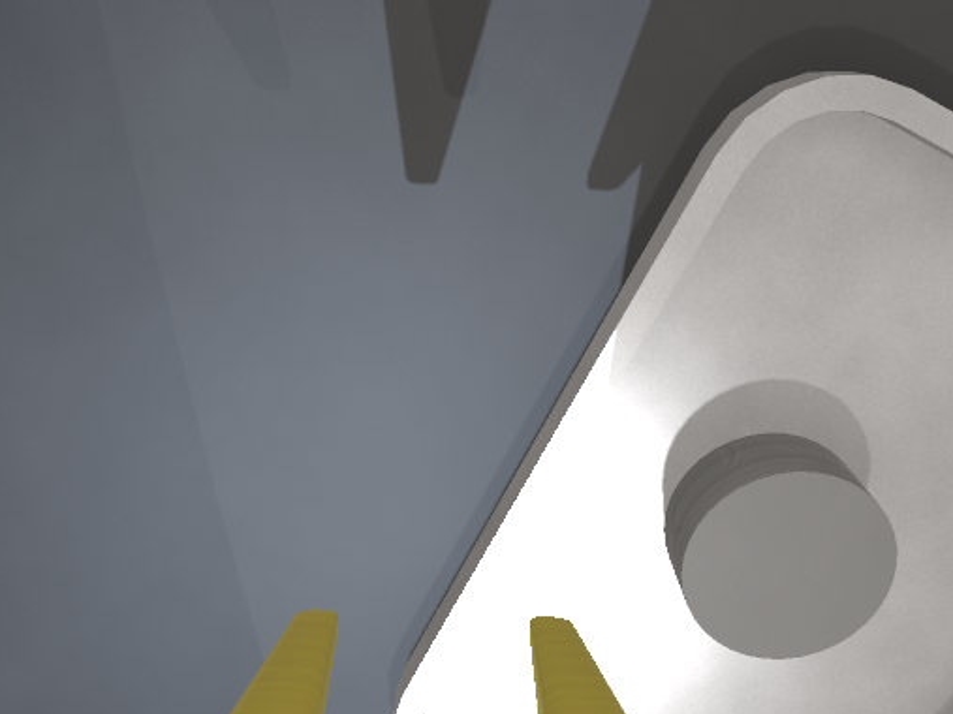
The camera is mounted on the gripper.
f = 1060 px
Is the fingertip distance to the cylinder shorter than 20cm?
yes
to point at pixel 579,111 how must the gripper move in left right and up down
Roughly is fine.
3cm right; 7cm up
left or right to line up w/ the tray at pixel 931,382?
right
For the hand to aim right at pixel 735,91, up or down according to its camera?
up
The tray — how far ahead of the fingertips along the approach axis? Roughly is fine.
10cm
Robot self-check: advance 6cm in gripper direction; still short of pixel 579,111?
yes
Forward distance along the approach axis, fingertips to pixel 735,91? Roughly is fine.
11cm
You're trying to reach pixel 735,91. Move left or right?
right
